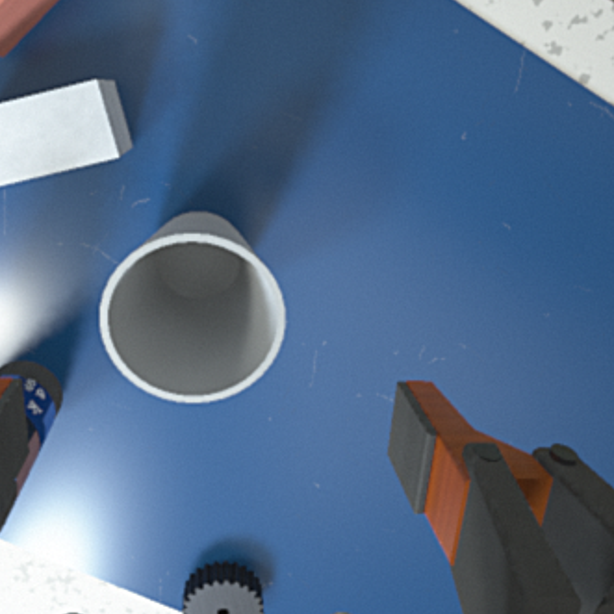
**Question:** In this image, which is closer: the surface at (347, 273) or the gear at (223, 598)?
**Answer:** surface at (347, 273)

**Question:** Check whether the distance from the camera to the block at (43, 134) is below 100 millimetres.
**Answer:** no

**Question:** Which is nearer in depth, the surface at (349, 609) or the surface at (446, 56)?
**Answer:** surface at (446, 56)

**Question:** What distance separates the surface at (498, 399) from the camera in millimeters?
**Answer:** 336

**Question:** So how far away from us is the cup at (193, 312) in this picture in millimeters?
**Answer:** 260

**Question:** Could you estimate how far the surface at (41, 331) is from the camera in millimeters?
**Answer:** 267

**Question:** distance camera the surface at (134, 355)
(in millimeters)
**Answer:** 208

